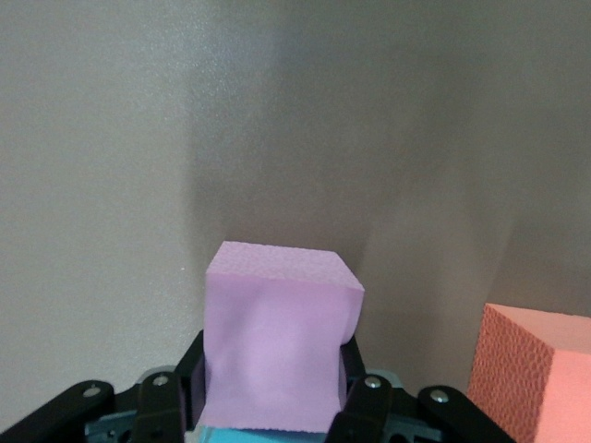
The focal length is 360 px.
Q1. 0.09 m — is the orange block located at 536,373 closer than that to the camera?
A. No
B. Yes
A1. A

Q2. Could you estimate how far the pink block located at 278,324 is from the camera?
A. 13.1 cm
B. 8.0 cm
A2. A

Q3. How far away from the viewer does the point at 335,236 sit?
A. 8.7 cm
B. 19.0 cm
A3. B

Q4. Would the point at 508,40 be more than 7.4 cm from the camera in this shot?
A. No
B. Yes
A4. B

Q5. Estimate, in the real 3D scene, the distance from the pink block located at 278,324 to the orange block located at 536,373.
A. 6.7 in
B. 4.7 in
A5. B

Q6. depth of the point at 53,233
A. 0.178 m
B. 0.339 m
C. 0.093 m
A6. A

